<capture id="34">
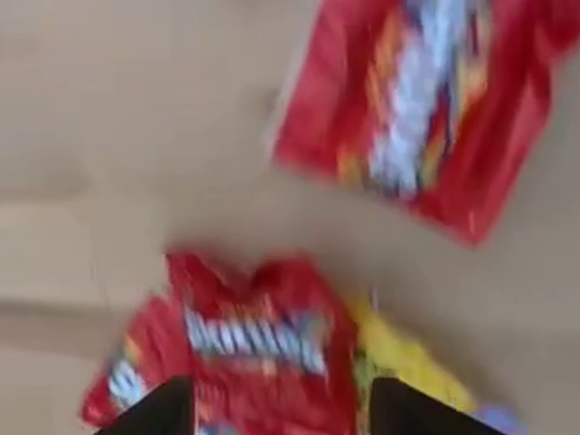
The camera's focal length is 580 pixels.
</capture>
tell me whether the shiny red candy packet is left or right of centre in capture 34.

right

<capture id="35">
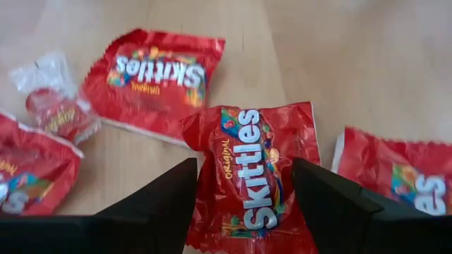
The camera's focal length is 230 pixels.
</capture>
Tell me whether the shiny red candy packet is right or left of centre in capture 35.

left

